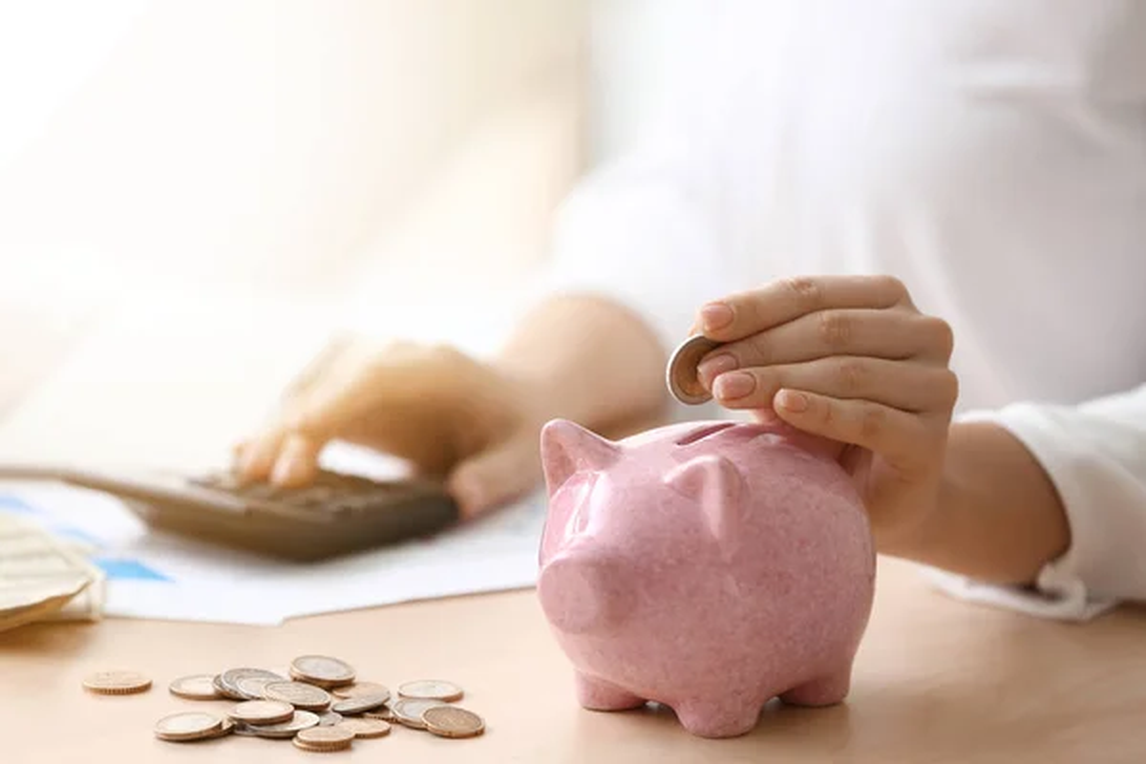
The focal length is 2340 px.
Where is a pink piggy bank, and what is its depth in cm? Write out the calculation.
Pixel: (705, 570)
Edges: (549, 516), (866, 623)
Size in pixels = √((866 − 549)² + (623 − 516)²) = 335 px
Real size ≈ 10.6 cm
Distance = focal length × real size / size in pixels = 2340 × 10.6 / 335 = 74.0 cm
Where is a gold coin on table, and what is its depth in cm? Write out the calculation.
Pixel: (281, 728)
Edges: (237, 732), (318, 721)
Size in pixels = √((318 − 237)² + (732 − 721)²) = 82 px
Real size ≈ 2.6 cm
Distance = focal length × real size / size in pixels = 2340 × 2.6 / 82 = 74.2 cm
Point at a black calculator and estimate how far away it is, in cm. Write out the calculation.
Pixel: (279, 509)
Edges: (0, 470), (455, 520)
Size in pixels = √((455 − 0)² + (520 − 470)²) = 458 px
Real size ≈ 19.6 cm
Distance = focal length × real size / size in pixels = 2340 × 19.6 / 458 = 100.1 cm
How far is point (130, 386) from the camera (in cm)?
131.4
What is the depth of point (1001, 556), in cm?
91.6
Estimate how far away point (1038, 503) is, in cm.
92.5
